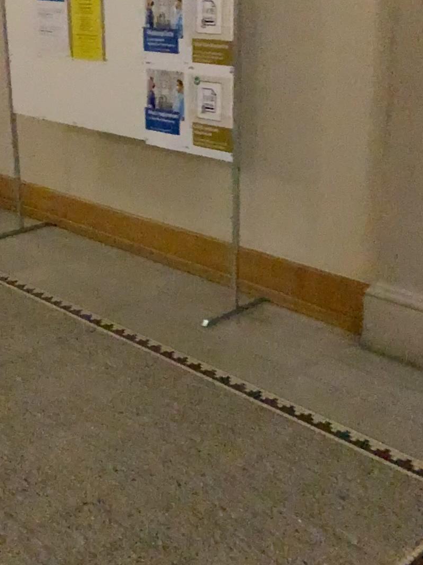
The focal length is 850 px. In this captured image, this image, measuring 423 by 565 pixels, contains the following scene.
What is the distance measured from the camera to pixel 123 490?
8.63 ft

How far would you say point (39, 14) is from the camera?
448cm

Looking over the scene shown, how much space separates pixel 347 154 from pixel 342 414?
114 cm

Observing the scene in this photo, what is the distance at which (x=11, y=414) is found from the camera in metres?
3.05

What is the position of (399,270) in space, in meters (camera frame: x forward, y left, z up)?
(3.41, -0.75, 0.05)

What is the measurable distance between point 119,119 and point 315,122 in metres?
1.03

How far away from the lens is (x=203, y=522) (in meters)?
2.49

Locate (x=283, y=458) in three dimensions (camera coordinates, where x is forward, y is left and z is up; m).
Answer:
(2.81, -0.23, -0.57)

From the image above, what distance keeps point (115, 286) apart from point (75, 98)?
3.38ft

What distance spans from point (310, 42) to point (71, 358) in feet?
5.52

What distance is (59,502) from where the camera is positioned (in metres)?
2.56

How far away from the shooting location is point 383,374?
336 centimetres

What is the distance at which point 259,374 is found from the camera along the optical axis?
3355 mm

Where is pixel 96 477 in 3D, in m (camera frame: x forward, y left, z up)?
(2.69, 0.36, -0.61)

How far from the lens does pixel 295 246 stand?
393cm

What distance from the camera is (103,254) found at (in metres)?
4.71
